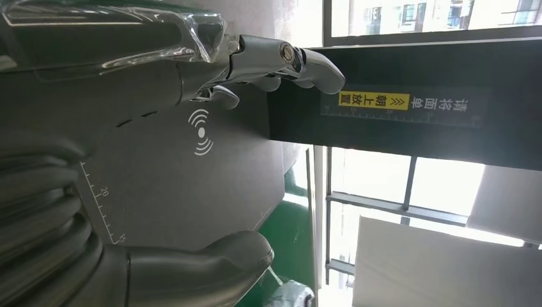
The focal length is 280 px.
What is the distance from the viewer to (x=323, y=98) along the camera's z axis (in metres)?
0.438
